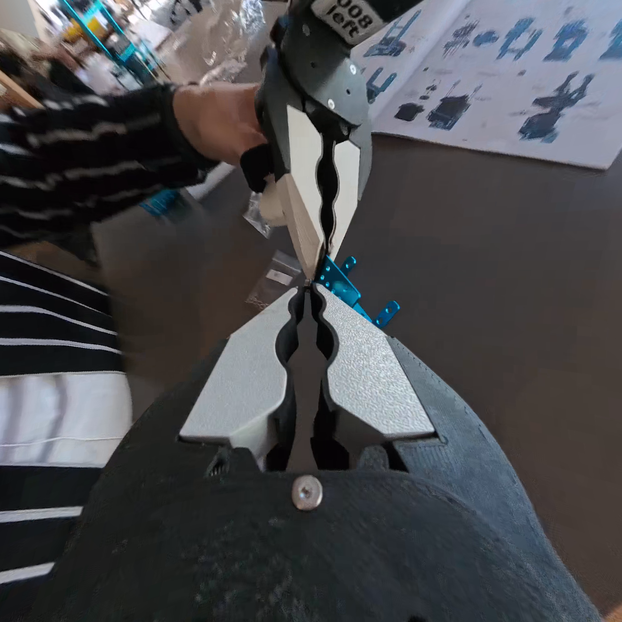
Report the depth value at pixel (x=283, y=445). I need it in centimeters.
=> ~20.0 centimeters
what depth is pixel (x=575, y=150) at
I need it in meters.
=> ~0.199 meters
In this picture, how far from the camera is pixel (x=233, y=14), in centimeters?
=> ~52.6 centimeters
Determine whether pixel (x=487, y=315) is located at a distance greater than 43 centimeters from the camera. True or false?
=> false
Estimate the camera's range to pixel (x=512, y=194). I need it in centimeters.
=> ~20.6 centimeters
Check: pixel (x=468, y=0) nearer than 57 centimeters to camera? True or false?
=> true
